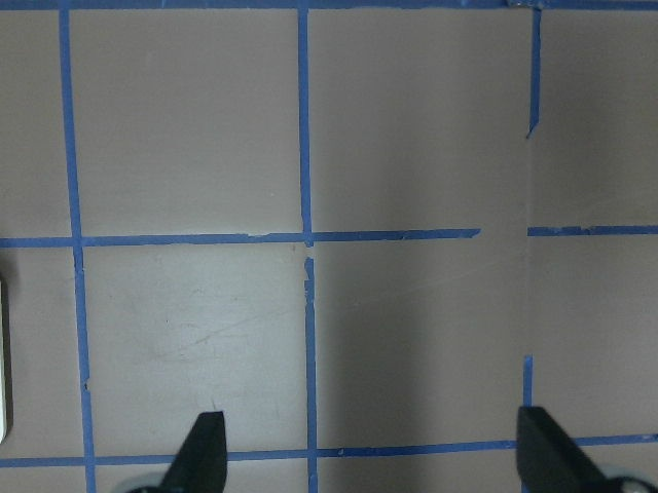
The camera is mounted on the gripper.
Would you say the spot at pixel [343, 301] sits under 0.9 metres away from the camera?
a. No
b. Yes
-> b. Yes
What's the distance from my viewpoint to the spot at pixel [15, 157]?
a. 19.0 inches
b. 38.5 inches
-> a. 19.0 inches
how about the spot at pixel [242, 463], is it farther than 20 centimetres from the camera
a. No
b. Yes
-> b. Yes
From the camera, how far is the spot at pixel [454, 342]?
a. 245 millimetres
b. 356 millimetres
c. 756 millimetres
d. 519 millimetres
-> d. 519 millimetres
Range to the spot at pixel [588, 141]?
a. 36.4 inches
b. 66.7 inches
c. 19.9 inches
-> c. 19.9 inches
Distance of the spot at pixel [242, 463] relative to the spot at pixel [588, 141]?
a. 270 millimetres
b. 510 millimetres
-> b. 510 millimetres
